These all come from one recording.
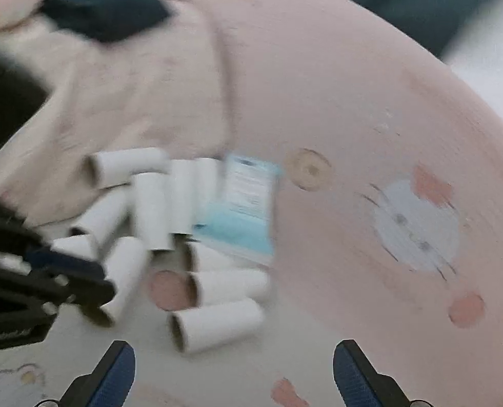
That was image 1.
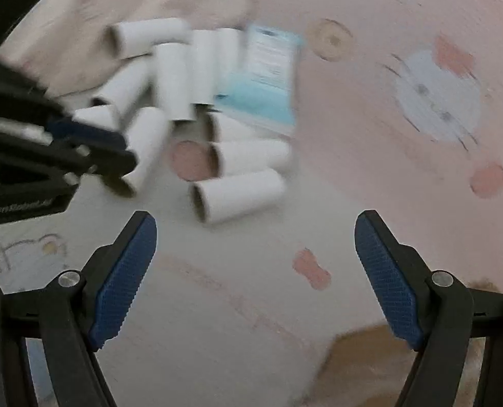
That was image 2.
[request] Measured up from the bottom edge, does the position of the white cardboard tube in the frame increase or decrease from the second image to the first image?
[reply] decrease
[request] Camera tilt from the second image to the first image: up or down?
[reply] up
